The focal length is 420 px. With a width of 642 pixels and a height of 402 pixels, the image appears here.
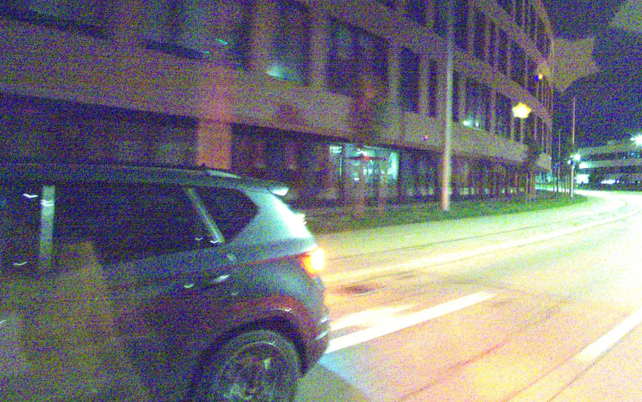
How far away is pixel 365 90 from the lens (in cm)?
1353

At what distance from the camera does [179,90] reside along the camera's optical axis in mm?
12036

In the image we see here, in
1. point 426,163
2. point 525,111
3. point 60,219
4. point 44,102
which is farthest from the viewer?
point 525,111

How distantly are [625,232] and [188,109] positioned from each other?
14004 millimetres

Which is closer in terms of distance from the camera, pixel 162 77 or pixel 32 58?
pixel 32 58

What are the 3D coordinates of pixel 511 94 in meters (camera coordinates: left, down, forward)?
(-13.57, -7.25, 28.74)

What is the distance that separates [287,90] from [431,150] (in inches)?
488

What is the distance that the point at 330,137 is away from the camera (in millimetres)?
18487

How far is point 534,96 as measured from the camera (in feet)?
110

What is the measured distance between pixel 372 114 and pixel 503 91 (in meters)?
18.0

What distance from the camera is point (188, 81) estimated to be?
40.0 feet

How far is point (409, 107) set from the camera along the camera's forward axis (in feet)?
64.2

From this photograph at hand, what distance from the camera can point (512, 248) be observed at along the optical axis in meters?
9.47

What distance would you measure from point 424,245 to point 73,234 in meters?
7.04

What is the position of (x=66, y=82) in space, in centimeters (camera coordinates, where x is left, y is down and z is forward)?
(621, -278, 1031)

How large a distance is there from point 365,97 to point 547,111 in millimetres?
31828

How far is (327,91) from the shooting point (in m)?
15.7

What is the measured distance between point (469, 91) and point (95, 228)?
24.7 meters

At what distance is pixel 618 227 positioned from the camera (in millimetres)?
14121

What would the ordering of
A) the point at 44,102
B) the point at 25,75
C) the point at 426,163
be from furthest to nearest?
the point at 426,163, the point at 44,102, the point at 25,75

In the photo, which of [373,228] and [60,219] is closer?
[60,219]

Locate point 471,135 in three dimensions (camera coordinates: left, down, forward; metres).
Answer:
(-8.83, -3.68, 23.92)
